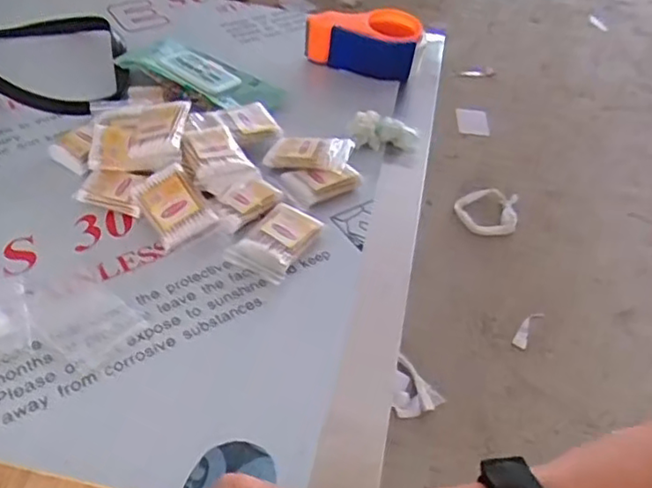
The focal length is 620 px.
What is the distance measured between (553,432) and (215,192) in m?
0.719

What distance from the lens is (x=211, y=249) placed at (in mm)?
612

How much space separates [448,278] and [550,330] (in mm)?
214

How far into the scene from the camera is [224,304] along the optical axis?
1.888 feet

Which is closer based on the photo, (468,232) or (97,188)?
(97,188)

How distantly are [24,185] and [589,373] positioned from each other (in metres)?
0.955

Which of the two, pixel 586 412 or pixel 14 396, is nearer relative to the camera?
pixel 14 396

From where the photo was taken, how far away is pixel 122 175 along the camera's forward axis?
25.70 inches

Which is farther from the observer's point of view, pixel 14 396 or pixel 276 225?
pixel 276 225

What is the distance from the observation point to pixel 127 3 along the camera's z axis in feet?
3.124

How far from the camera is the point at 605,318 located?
47.07 inches

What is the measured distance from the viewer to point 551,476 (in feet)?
0.971

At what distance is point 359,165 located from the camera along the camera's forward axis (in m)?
0.710

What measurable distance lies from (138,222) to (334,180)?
0.207 metres

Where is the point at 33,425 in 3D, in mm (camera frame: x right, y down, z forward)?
(-226, 140, 482)

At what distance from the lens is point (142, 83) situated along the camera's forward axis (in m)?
0.798

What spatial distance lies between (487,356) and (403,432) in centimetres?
24.2

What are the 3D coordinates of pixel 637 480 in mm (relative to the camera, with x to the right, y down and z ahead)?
(141, 107, 282)

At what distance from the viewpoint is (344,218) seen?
665 millimetres

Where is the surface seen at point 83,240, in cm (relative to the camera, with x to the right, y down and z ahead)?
(-24.1, -0.4, 61.8)

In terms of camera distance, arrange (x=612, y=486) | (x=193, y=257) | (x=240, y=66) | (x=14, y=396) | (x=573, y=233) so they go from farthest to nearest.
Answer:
(x=573, y=233) > (x=240, y=66) > (x=193, y=257) > (x=14, y=396) > (x=612, y=486)

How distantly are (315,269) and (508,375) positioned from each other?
63.5 centimetres

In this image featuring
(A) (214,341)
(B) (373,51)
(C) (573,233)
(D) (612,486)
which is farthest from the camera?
(C) (573,233)
